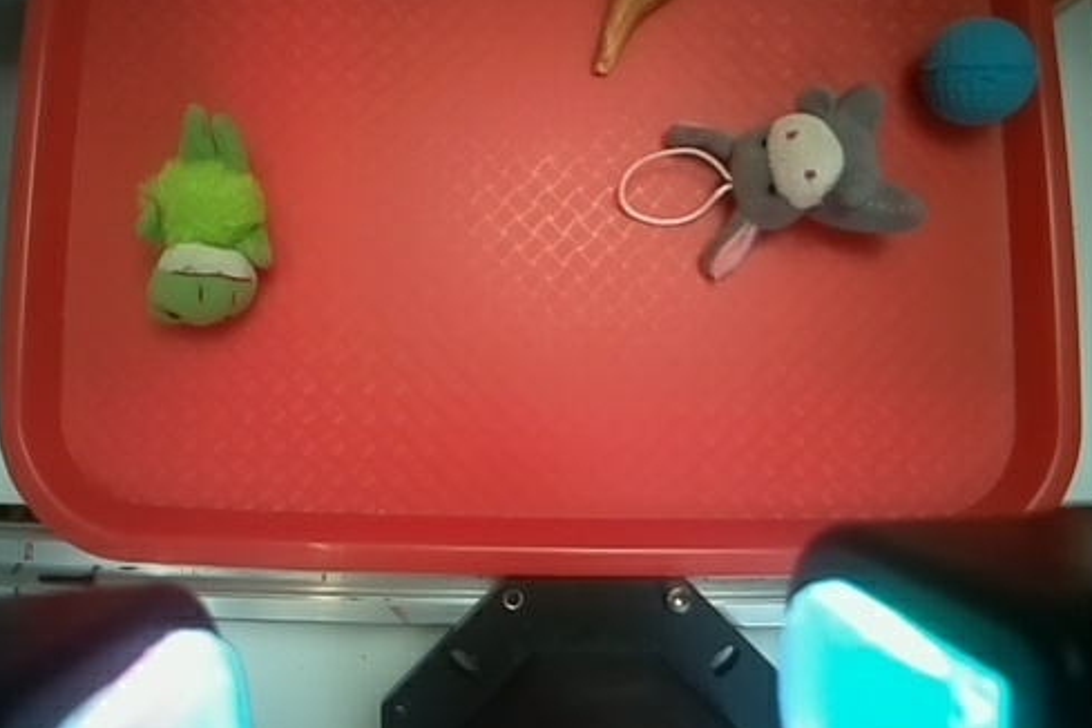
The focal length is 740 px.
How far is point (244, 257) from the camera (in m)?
0.28
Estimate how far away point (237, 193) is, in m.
0.28
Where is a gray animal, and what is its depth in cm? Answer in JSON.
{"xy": [805, 182], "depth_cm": 26.5}
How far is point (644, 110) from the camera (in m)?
0.30
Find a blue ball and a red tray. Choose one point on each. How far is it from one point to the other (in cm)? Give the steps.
Blue ball: pixel (979, 68), depth ≈ 27.9 cm
Red tray: pixel (512, 467), depth ≈ 29.1 cm
Difference across the image ≈ 24.2 cm
Depth difference = 29.1 - 27.9 = 1.2 cm
Total distance = √(difference across the image² + depth difference²) = √(24.2² + 1.2²) = 24.2 cm
